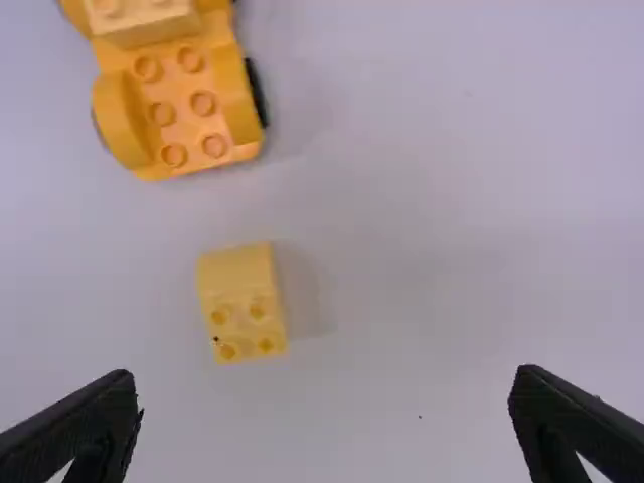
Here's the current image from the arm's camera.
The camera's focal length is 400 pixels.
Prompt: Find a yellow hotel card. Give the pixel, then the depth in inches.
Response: yellow hotel card not visible

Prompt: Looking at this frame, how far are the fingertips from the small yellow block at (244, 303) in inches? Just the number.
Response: 2.9

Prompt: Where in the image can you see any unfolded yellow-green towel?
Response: not found

